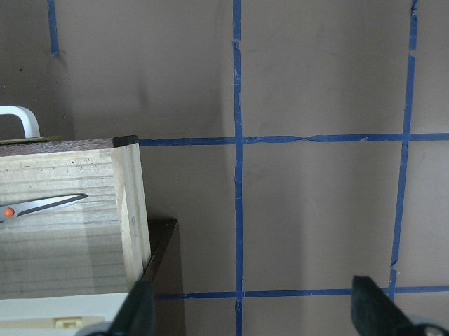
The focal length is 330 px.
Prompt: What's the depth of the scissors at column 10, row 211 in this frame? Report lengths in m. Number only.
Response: 0.346

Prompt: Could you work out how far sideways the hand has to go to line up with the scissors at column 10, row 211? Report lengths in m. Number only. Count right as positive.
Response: -0.242

